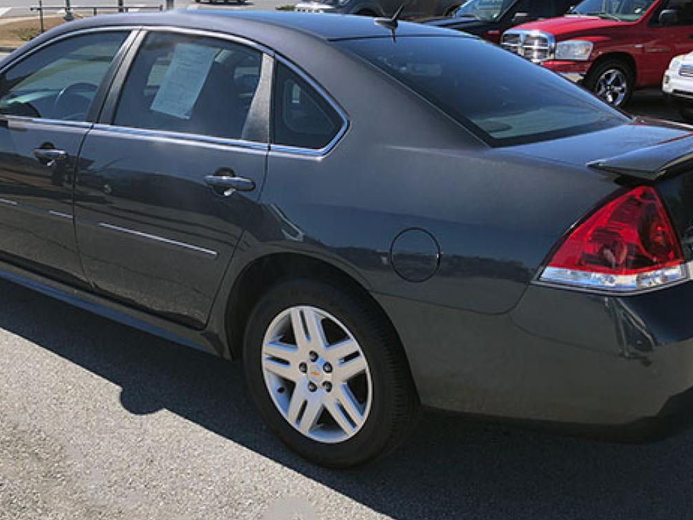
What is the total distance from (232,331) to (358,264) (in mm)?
745

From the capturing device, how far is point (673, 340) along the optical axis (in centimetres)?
231

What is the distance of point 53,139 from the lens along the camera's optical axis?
360 cm

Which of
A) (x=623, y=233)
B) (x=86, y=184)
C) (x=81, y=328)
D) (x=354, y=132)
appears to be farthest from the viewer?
(x=81, y=328)

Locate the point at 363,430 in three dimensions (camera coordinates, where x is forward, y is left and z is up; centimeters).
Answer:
(279, -6, -58)

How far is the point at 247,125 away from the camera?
3.05 m

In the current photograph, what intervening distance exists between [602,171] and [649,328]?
1.56 ft

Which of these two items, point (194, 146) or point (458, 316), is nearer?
point (458, 316)

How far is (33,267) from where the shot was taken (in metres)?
3.84

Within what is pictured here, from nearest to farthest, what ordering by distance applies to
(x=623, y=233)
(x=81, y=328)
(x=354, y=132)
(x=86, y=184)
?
1. (x=623, y=233)
2. (x=354, y=132)
3. (x=86, y=184)
4. (x=81, y=328)

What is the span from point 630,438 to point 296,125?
5.01 feet

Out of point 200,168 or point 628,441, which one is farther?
point 200,168

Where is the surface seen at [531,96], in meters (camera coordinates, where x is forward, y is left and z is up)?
(3.28, -0.75, 0.66)

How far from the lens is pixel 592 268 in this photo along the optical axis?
7.60ft

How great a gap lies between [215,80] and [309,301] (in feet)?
3.44

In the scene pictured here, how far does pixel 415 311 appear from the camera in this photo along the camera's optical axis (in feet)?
8.39

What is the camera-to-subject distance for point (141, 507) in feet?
8.92

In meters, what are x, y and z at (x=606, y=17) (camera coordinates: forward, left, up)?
(11.98, -3.86, 3.60)

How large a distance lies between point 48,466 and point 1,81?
211 centimetres

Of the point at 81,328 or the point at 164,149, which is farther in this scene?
the point at 81,328

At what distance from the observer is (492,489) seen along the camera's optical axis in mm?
2893

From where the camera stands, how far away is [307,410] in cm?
293

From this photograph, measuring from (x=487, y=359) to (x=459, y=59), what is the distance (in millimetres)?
1450
